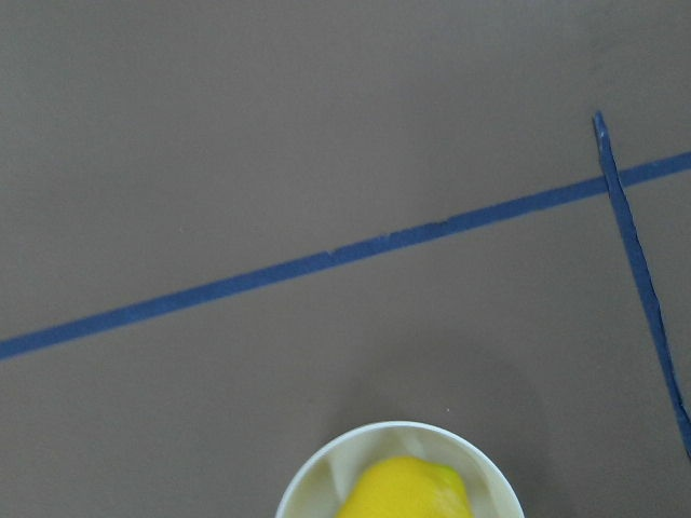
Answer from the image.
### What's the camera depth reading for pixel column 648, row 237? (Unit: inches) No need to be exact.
approximately 11 inches

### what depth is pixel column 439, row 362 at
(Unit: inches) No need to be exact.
approximately 11 inches

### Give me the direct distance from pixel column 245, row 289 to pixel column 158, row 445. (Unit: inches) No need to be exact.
approximately 4 inches

